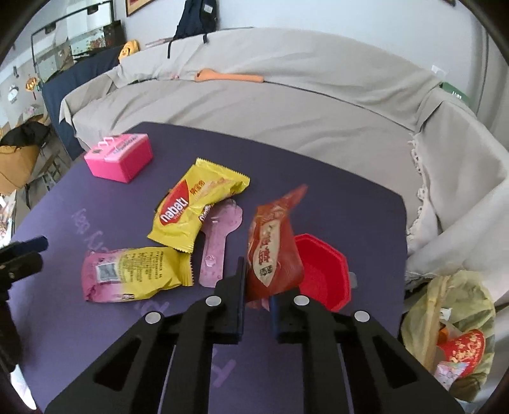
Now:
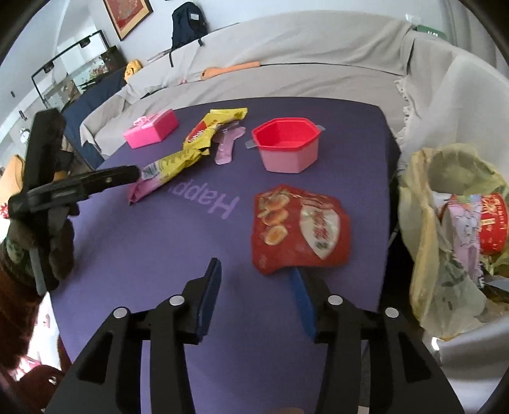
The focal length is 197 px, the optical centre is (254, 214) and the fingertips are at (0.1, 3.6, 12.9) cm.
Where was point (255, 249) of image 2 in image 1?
out of view
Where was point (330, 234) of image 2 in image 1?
out of view
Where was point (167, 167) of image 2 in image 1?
[132, 284]
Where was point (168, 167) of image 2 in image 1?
[132, 285]
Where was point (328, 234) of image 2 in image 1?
out of view
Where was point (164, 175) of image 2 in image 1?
[127, 292]
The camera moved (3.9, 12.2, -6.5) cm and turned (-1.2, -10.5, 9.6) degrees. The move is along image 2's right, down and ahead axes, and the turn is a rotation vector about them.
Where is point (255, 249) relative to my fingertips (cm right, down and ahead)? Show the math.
Match in image 1: out of view, so can't triangulate
Depth by eye ≈ 13.2 cm
Right of the camera = (x - centre x) · depth / focal length = (255 - 254) · 13.2 / 197 = 0.1 cm
Down from the camera = (y - centre y) · depth / focal length = (249 - 214) · 13.2 / 197 = 2.3 cm
Offset = (right, down, depth) - fingertips = (0.1, 2.3, 13.2) - (0.1, 3.6, 12.9) = (0.0, -1.3, 0.3) cm
Is that point where the fingertips would close? maybe
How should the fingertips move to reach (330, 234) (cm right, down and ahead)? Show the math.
Match in image 1: out of view, so can't triangulate
Depth by eye ≈ 11.7 cm
Right of the camera ≈ 4.8 cm
Down from the camera ≈ 1.3 cm
Offset = (right, down, depth) - fingertips = (4.8, 1.3, 11.7) - (0.1, 3.6, 12.9) = (4.7, -2.3, -1.2) cm
Is that point where the fingertips would close? no
